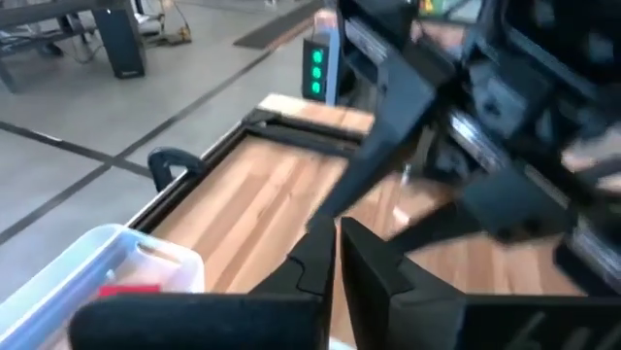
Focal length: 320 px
[INFO] closest between pixel (61, 208) and pixel (40, 50): Pixel (61, 208).
[INFO] straight-line distance pixel (248, 18) to pixel (40, 50): 2.47 m.
[INFO] Distance (pixel (143, 185), pixel (61, 208)): 0.39 m.
[INFO] measured distance pixel (327, 273) to pixel (63, 143): 2.56 m.
